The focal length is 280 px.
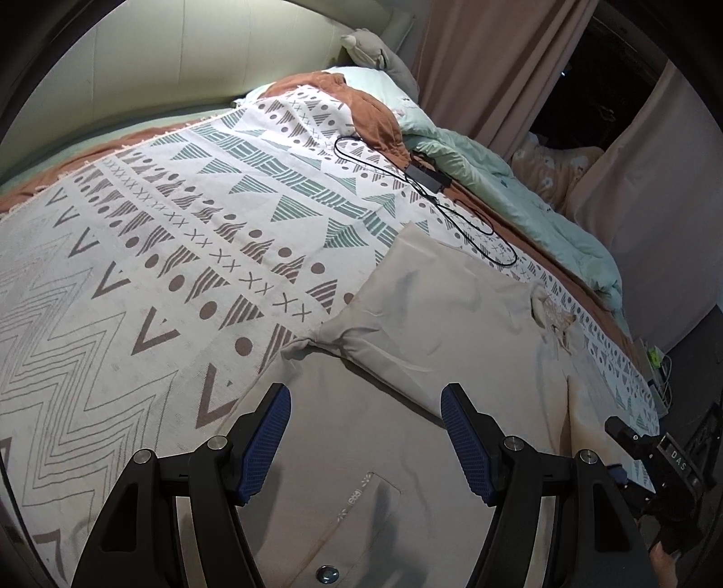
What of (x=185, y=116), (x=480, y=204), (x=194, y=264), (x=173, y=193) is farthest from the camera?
(x=480, y=204)

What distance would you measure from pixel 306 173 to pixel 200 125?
10.50 inches

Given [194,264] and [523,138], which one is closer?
[194,264]

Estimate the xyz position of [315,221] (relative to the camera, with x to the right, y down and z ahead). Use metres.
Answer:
(-0.060, -0.116, 0.333)

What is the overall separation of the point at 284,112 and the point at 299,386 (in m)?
0.59

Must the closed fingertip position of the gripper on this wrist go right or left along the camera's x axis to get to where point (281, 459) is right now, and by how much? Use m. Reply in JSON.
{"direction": "left", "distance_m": 0.050}

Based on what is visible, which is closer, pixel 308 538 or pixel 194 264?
pixel 308 538

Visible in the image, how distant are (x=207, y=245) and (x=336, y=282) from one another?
138 millimetres

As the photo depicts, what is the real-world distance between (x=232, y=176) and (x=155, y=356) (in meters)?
0.30

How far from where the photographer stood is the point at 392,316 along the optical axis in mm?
273

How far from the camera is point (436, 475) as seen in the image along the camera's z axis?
0.602 ft

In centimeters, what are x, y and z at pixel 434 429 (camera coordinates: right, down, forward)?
(5.9, 9.5, 21.1)

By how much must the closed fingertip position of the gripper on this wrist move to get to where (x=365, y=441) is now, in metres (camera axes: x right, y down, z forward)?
(0.002, 0.054, 0.051)

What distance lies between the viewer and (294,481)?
0.14 meters

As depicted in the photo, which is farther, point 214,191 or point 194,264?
point 214,191

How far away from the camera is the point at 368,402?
0.669ft

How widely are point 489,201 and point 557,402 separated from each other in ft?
2.15

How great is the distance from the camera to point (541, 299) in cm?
44.5

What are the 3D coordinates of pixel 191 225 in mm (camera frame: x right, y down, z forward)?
(-184, -95, 247)

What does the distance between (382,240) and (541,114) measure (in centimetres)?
166.0

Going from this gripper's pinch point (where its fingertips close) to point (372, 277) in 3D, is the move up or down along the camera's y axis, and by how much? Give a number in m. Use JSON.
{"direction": "up", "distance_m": 0.073}

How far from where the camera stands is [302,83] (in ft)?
1.72

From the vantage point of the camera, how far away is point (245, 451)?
7.0 cm

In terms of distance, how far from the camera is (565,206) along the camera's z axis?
1058 mm

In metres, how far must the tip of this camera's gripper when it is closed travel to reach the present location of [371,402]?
0.08

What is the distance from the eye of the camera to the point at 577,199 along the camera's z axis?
3.073 feet

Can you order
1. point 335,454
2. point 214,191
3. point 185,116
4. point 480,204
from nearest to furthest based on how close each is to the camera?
point 335,454 → point 214,191 → point 185,116 → point 480,204
